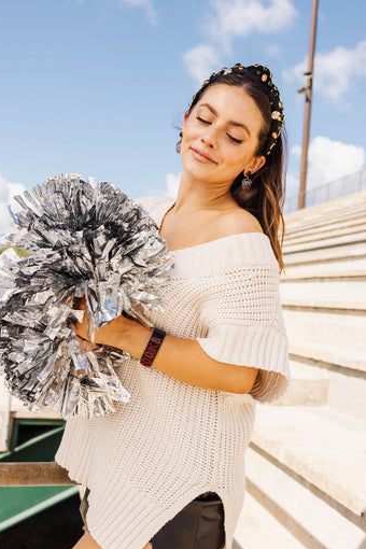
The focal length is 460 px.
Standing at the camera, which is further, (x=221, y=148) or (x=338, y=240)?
(x=338, y=240)

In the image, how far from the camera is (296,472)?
1.68 m

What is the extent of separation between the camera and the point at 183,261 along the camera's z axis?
0.99 m

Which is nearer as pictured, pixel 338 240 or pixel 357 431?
pixel 357 431

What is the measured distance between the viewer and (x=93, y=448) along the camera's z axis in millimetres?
1106

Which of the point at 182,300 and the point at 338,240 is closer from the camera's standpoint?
the point at 182,300

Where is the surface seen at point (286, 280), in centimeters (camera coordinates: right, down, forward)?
(89, 5, 397)

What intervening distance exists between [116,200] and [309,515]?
1.42m

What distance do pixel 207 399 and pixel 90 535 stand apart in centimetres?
36

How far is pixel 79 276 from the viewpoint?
86 cm

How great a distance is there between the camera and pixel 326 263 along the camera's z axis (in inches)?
158

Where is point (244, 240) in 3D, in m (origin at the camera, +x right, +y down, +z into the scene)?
(0.13, -0.07, 0.96)

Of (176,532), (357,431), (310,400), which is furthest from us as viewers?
(310,400)

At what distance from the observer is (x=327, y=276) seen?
132 inches

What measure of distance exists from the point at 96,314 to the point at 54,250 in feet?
0.46

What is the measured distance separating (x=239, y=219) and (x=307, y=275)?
108 inches

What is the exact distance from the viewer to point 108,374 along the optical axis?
37.1 inches

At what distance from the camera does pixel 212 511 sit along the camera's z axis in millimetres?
901

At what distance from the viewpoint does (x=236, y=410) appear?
100cm

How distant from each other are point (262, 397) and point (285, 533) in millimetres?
1083

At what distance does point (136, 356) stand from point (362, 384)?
1640 millimetres

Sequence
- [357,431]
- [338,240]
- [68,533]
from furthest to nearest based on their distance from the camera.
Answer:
[68,533]
[338,240]
[357,431]

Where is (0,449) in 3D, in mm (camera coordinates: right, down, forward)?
(-1183, 1134, 2963)
